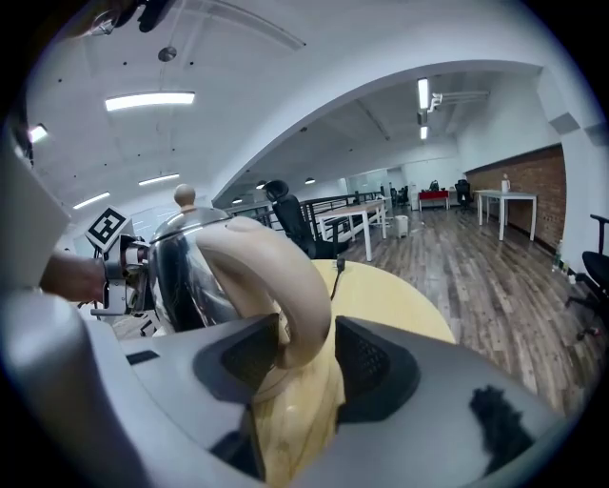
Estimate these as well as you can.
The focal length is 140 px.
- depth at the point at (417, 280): 1245 millimeters
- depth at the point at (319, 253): 1260 millimeters
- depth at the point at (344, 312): 236 millimeters
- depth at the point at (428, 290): 1059 millimeters
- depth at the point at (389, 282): 284 millimeters
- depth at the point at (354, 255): 2265 millimeters
